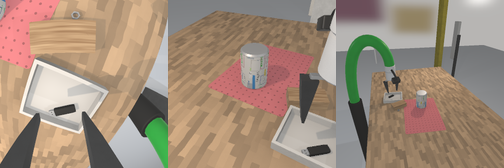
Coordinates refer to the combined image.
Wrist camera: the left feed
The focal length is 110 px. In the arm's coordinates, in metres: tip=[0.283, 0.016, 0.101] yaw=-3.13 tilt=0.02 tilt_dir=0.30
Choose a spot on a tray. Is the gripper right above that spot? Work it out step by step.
Tray: at (60, 94)
Going straight down, the gripper lands at: (62, 97)
Gap right in the picture ≈ -0.003 m
Gap up in the picture ≈ 0.006 m
Picture right, in the arm's axes = (cos(yaw), sin(yaw)) = (cos(-3.13), sin(-3.13)) = (-1.000, -0.012)
Picture up, in the arm's axes = (-sin(yaw), cos(yaw)) = (0.012, -1.000)
Move = gap right · picture right + gap up · picture up = -0.003 · (-1.000, -0.012) + 0.006 · (0.012, -1.000) = (0.003, -0.006) m
Target = tip + move = (0.283, 0.016) + (0.003, -0.006) = (0.286, 0.010) m
Length of the move = √(0.003² + (-0.006)²) = 0.007 m
Lined up (within 0.02 m)? 0.007 < 0.02, so yes
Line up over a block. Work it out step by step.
Block: at (63, 36)
Going straight down, the gripper lands at: (62, 97)
Gap right in the picture ≈ 0.007 m
Gap up in the picture ≈ 0.110 m
Picture right, in the arm's axes = (cos(yaw), sin(yaw)) = (cos(-3.13), sin(-3.13)) = (-1.000, -0.012)
Picture up, in the arm's axes = (-sin(yaw), cos(yaw)) = (0.012, -1.000)
Move = gap right · picture right + gap up · picture up = 0.007 · (-1.000, -0.012) + 0.110 · (0.012, -1.000) = (-0.006, -0.110) m
Target = tip + move = (0.283, 0.016) + (-0.006, -0.110) = (0.277, -0.094) m
Length of the move = √((-0.006)² + (-0.110)²) = 0.110 m
Lined up before the move (within 0.02 m)? 0.110 ≥ 0.02, so no
